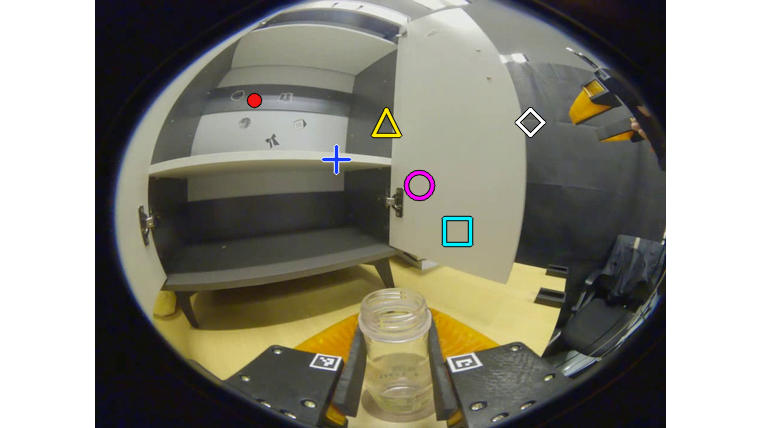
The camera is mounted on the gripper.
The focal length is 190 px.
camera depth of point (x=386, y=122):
16 in
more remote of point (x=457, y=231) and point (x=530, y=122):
point (x=530, y=122)
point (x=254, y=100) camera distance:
15 in
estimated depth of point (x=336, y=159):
12 in
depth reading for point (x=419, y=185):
13 in
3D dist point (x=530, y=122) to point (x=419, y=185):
34 in
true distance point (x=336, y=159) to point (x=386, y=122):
8 in
